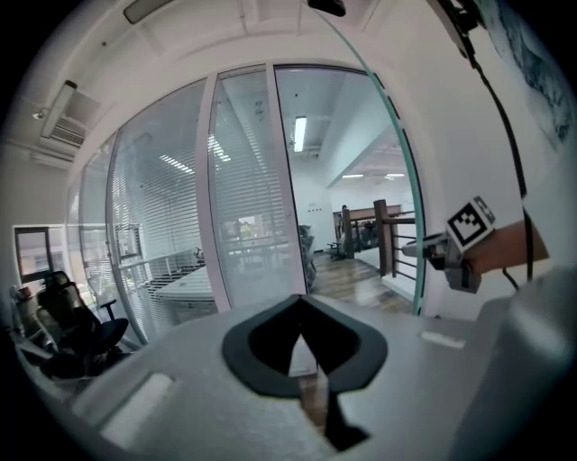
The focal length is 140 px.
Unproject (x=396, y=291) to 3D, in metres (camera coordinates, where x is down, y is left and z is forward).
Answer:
(0.778, -1.255, 1.343)

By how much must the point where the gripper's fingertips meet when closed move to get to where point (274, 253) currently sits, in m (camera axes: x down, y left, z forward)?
(0.069, 0.098, 0.528)

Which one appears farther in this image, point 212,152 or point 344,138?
point 344,138

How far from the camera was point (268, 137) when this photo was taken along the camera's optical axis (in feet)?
2.01

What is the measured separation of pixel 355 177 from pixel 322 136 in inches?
58.78

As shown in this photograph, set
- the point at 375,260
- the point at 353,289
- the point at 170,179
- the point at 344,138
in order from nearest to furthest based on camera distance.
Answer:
the point at 170,179 → the point at 353,289 → the point at 344,138 → the point at 375,260

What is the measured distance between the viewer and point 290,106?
2.07 meters

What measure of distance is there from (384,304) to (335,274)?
1.22 m

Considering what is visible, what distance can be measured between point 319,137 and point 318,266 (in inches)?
132.51

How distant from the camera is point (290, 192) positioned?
0.63 metres

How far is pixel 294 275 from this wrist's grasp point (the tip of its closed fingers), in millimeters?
563

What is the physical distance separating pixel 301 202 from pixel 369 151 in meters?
2.29

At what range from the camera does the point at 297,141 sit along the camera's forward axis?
2.62 m

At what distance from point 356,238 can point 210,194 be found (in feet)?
10.91

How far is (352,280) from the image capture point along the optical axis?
2.02m

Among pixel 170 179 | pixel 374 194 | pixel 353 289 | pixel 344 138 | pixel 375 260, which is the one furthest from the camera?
pixel 374 194

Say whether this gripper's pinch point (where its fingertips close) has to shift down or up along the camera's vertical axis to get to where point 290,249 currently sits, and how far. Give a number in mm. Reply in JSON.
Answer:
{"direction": "down", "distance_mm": 51}

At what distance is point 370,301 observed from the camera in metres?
1.36

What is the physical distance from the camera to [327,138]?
2.99m

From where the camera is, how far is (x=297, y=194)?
3849 millimetres

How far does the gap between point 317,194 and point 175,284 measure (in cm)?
381.3

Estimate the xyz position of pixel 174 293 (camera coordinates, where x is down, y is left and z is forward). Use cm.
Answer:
(39.7, 71.2, 61.2)

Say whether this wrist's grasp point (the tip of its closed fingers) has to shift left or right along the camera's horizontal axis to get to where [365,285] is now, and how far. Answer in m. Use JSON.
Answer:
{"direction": "right", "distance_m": 1.037}

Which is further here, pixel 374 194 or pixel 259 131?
pixel 374 194

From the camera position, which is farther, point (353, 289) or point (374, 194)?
point (374, 194)

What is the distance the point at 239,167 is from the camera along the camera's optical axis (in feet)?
2.01

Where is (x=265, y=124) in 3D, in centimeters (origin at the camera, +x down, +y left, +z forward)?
(-54.6, 14.7, 60.9)
